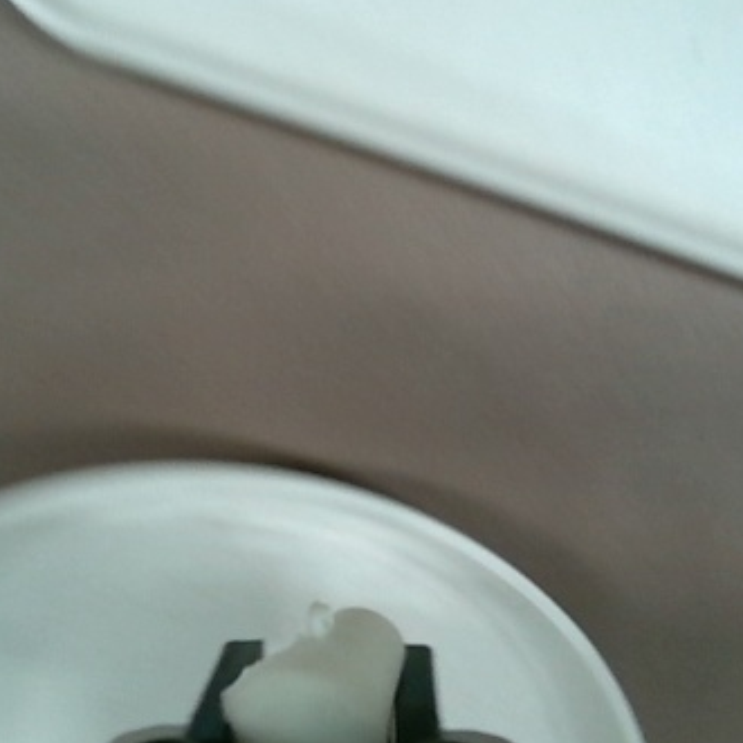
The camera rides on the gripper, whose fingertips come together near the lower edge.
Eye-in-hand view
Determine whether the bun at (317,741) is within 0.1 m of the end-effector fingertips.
yes

